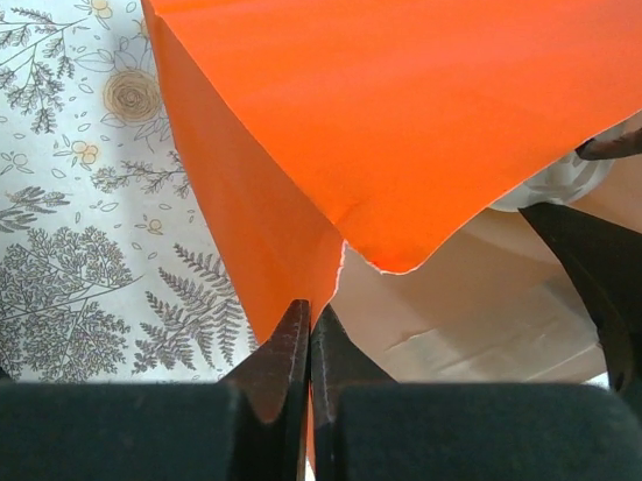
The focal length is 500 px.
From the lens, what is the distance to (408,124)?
6.66 inches

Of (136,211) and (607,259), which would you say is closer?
(607,259)

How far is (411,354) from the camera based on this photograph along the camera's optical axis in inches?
10.08

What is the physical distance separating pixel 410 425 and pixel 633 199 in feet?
0.843

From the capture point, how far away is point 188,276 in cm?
34.8

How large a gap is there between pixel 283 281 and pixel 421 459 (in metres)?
0.143

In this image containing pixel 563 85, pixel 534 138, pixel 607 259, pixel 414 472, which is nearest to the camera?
pixel 414 472

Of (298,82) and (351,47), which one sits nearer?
(298,82)

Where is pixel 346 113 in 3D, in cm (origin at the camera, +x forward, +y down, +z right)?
(17.5, -4.4, 0.9)

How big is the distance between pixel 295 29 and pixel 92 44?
0.199 metres

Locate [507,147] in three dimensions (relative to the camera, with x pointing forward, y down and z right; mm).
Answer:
(158, -29, 59)

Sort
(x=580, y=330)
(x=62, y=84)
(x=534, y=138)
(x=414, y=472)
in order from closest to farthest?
(x=414, y=472) < (x=534, y=138) < (x=580, y=330) < (x=62, y=84)

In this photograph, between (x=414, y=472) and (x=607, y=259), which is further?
(x=607, y=259)

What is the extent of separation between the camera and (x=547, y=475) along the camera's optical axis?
0.100 feet

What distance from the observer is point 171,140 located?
357mm

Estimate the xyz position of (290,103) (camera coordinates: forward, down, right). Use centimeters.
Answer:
(18.1, -5.0, -1.1)

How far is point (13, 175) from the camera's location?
1.057ft

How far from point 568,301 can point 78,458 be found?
0.261 meters

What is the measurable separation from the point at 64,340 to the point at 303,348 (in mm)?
271

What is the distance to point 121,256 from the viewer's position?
0.336 metres

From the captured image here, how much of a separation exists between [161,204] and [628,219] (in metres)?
0.283

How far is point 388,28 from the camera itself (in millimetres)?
223

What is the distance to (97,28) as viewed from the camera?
35.2 centimetres
